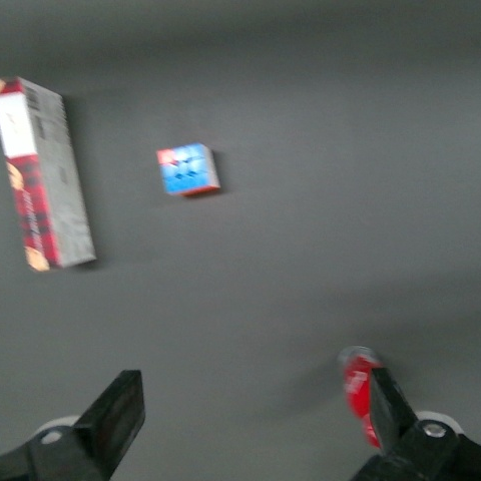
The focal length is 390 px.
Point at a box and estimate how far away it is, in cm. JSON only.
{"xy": [30, 112], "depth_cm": 47.7}
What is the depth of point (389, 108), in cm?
52.9
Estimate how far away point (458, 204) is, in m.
0.539
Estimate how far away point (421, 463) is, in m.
0.088
